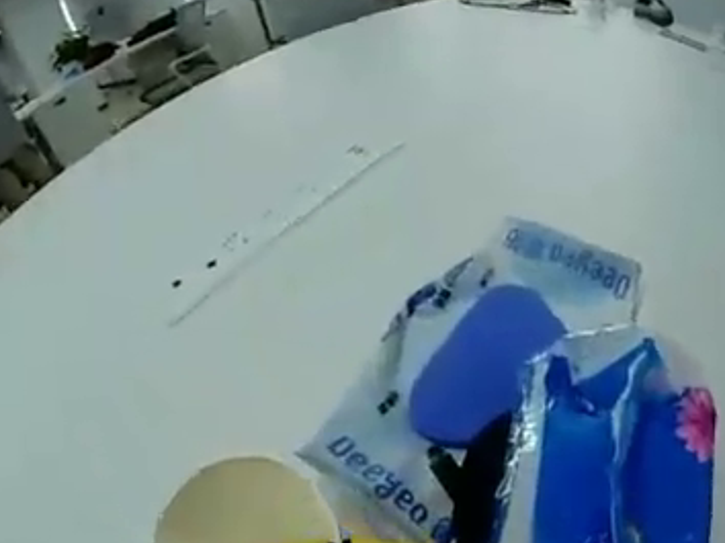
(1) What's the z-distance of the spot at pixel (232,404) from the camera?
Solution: I'd estimate 24.4 centimetres.
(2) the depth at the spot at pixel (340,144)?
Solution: It's roughly 46.9 centimetres from the lens.
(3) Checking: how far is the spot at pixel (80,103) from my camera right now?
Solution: Maybe 230.5 centimetres.
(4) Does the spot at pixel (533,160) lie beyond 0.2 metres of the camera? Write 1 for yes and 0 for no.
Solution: 1
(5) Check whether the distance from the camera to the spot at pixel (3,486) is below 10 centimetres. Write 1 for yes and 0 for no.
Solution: 0
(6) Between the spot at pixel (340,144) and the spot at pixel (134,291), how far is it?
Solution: Estimated: 26.5 centimetres.
